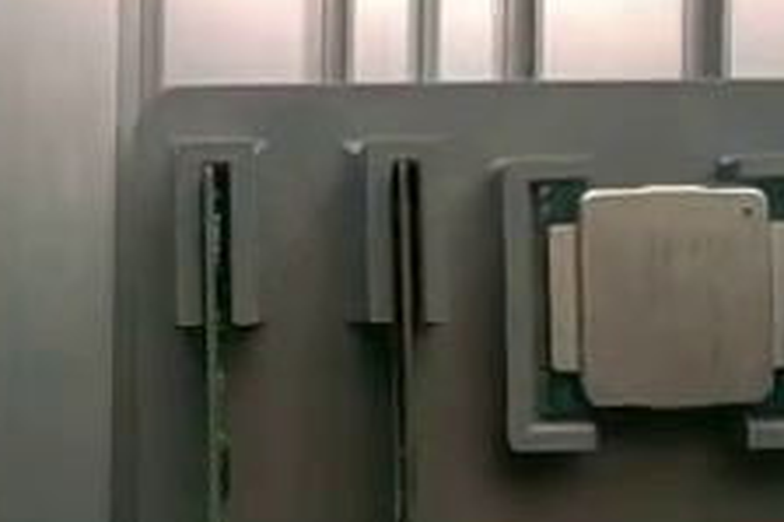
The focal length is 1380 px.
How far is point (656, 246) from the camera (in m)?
0.269
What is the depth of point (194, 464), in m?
0.284
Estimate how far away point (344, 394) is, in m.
0.282
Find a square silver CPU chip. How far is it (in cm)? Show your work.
Pixel: (677, 261)
Edges: (677, 187), (677, 408)
Span in pixels = 408 − 187 = 221 px
True span ≈ 4.3 cm
Distance from the camera = focal length × true span / span in pixels = 1380 × 4.3 / 221 = 26.9 cm
